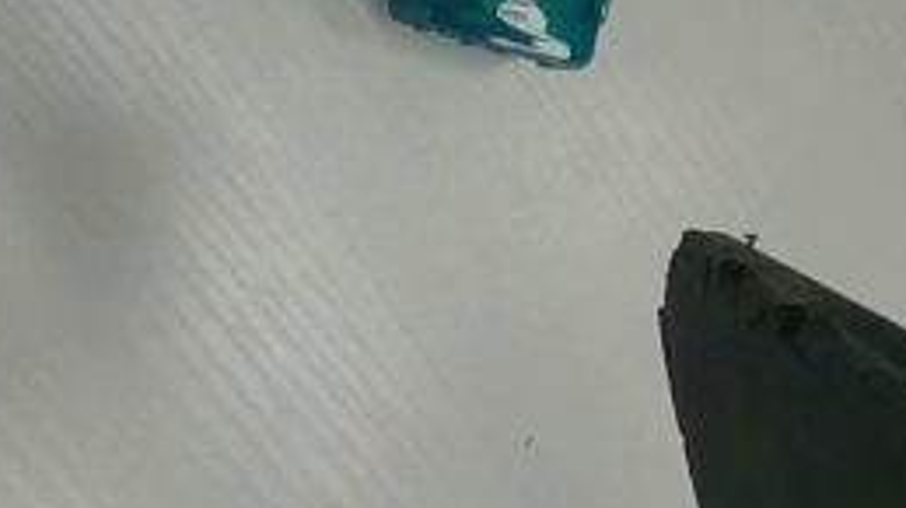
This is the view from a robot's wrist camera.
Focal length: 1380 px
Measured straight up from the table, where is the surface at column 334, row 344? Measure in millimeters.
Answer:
about 0 mm
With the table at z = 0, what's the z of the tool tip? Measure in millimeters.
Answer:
about 128 mm
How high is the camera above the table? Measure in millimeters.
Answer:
about 272 mm
